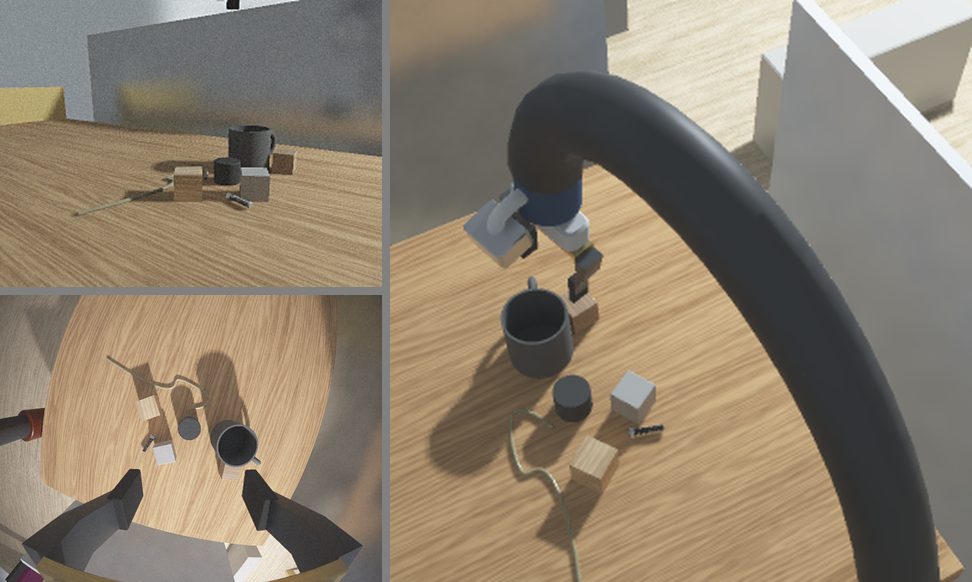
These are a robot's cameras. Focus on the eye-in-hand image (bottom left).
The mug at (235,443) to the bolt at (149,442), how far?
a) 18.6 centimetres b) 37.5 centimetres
a

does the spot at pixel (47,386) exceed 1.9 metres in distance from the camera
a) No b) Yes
a

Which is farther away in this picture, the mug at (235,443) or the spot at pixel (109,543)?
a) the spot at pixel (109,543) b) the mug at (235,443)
a

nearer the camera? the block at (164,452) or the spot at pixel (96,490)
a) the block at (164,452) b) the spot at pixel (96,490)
a

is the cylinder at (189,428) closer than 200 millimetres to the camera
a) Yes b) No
b

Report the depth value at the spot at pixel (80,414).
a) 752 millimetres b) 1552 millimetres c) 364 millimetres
c

